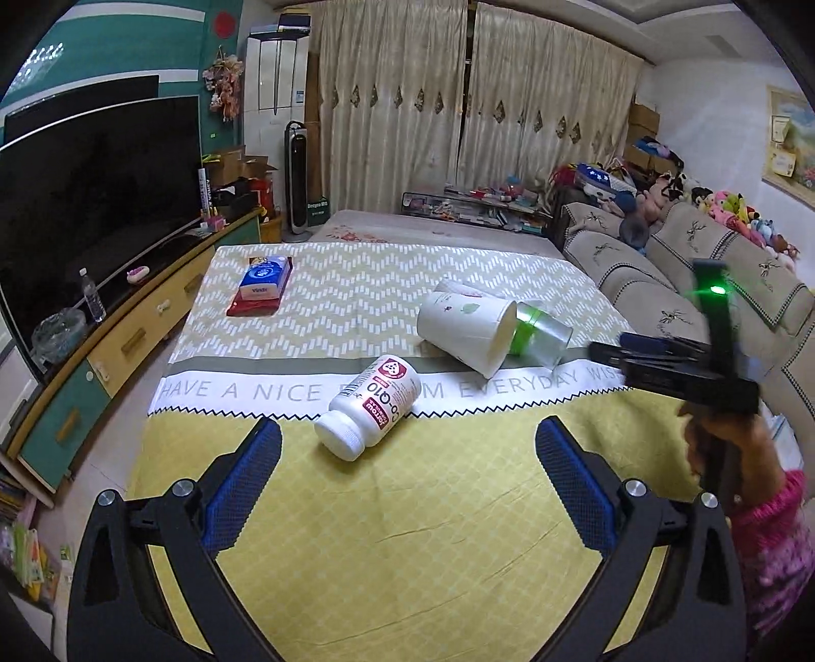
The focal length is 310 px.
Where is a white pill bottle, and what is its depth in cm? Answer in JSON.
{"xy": [370, 408], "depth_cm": 21.3}
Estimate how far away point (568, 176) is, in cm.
214.2
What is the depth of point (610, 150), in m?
2.05
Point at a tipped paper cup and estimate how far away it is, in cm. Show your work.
Pixel: (464, 326)
Endpoints: (448, 354), (486, 295)
Size in pixels = √((486 − 448)² + (354 − 295)²) = 70 px
Real size ≈ 6.8 cm
Distance = focal length × real size / size in pixels = 310 × 6.8 / 70 = 30.1 cm
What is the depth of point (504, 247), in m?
2.04
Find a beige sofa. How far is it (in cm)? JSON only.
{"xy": [637, 255], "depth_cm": 151.4}
